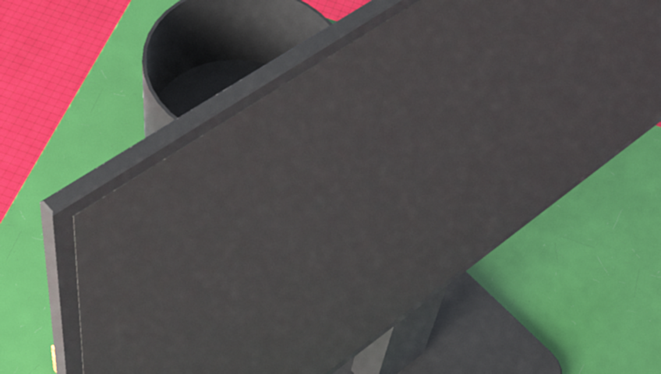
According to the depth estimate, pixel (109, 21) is 230.6 cm from the camera.
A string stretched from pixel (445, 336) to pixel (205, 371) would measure 38.8 cm.
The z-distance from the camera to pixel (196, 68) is 122.6 cm.
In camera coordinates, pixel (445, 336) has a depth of 109.0 cm.
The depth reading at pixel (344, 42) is 58.6 cm.
